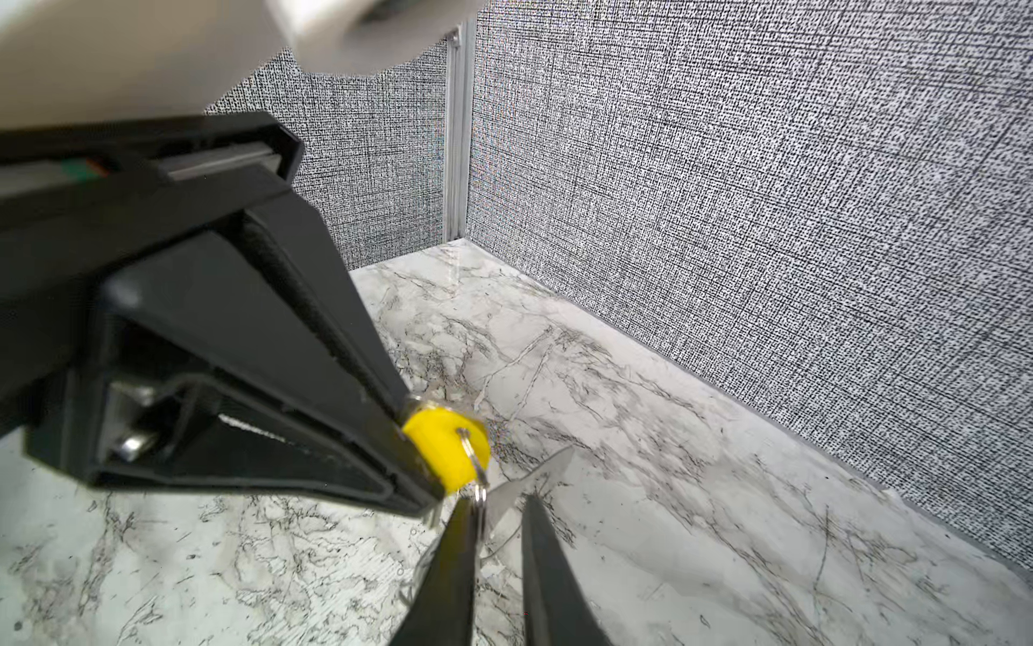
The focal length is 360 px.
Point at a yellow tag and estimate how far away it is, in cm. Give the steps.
Position in the image: (432, 427)
Opposite edges: (426, 405), (476, 473)
Span in the image = sqrt((476 - 426)^2 + (473 - 405)^2) = 84 px
Actual span: about 2.1 cm
Depth = focal length * actual span / span in the image = 360 * 2.1 / 84 = 9.0 cm
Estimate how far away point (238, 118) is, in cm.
9.8
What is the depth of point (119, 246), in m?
0.057
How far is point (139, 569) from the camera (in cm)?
28.3
